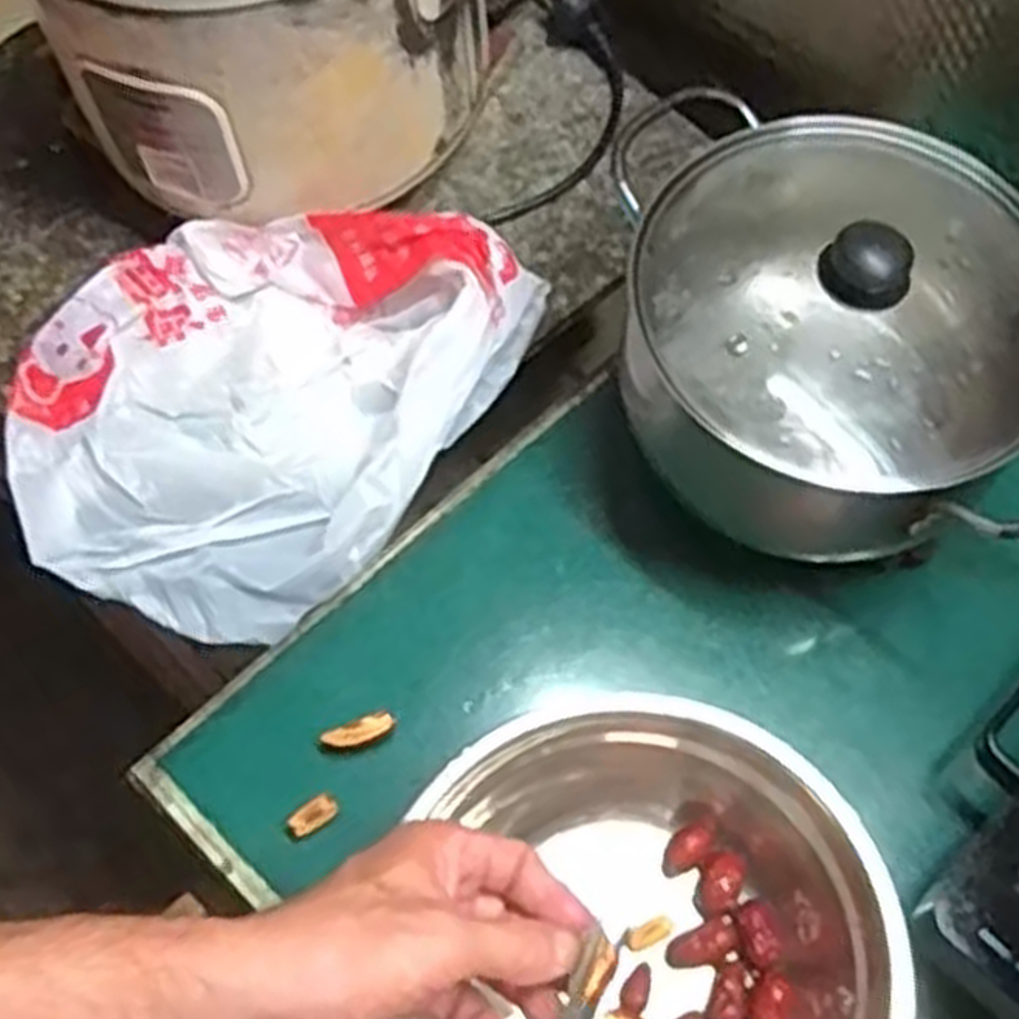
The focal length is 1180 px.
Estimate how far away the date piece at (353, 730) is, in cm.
60.2
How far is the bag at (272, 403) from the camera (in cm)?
68.2
